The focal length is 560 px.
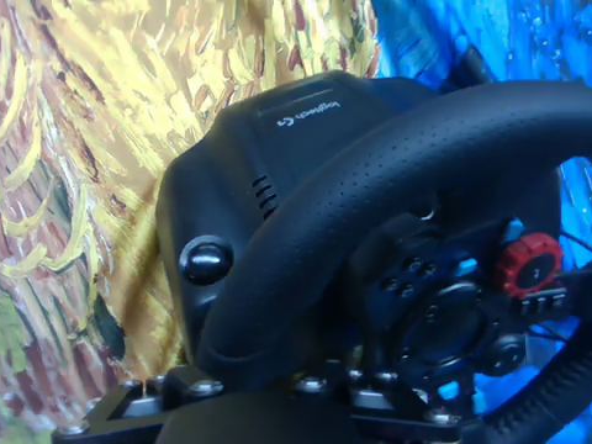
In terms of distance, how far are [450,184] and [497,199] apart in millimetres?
48

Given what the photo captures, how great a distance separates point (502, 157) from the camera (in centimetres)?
24.2

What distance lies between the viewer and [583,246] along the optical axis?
48.4 centimetres

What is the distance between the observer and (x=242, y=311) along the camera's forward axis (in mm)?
250

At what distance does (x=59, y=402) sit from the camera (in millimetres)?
455

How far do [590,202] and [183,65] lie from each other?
0.388 meters

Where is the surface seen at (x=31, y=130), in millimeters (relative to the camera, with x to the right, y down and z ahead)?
(-240, -84, 497)

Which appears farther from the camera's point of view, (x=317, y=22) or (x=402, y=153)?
(x=317, y=22)

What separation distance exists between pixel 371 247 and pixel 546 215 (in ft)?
0.325

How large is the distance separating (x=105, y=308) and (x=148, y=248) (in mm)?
63

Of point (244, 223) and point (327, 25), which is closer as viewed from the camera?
point (244, 223)

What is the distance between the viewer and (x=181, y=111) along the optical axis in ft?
1.677

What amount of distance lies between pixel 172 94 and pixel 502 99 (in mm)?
348

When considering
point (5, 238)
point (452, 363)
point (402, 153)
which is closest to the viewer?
point (402, 153)

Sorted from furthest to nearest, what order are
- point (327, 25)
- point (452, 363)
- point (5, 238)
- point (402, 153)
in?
point (327, 25) → point (5, 238) → point (452, 363) → point (402, 153)

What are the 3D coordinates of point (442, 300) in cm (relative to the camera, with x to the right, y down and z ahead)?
(8.0, 4.3, 31.1)

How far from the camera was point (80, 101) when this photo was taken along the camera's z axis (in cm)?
50.5

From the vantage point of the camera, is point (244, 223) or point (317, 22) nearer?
point (244, 223)

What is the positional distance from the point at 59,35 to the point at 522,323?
0.462 metres

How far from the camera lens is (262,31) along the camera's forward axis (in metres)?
0.513

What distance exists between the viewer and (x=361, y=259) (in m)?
0.298

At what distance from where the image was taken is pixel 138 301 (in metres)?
0.474

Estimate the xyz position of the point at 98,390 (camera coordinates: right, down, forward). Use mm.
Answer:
(-164, 140, 458)
